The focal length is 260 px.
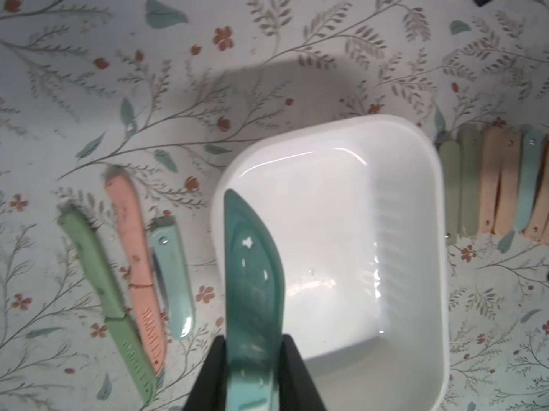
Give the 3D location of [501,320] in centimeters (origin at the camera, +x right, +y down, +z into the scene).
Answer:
(25.9, 12.5, 32.4)

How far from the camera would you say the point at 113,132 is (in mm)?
186

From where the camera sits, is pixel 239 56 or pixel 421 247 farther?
pixel 421 247

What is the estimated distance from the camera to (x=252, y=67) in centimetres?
20.5

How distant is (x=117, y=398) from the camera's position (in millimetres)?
221

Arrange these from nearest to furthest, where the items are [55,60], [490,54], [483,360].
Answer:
1. [55,60]
2. [490,54]
3. [483,360]

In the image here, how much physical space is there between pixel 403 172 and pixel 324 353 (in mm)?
179

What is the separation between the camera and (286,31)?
0.21m

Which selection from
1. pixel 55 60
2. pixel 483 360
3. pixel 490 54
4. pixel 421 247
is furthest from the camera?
pixel 483 360

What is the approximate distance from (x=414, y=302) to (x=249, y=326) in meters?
0.22

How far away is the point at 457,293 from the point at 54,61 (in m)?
0.42

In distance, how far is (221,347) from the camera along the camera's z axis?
8.5 cm

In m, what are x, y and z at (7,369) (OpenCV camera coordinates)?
(-0.220, 0.127, 0.193)

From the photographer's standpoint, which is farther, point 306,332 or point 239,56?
point 306,332

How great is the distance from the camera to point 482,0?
0.802 feet

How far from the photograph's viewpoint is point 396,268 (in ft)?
0.86

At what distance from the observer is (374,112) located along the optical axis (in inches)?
9.40

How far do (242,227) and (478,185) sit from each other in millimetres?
281

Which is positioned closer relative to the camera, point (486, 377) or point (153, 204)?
point (153, 204)

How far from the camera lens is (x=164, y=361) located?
0.22 meters

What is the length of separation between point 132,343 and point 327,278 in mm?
181

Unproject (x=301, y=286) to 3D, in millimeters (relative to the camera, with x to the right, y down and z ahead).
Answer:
(24, 71, 246)

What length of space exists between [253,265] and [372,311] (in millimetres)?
230
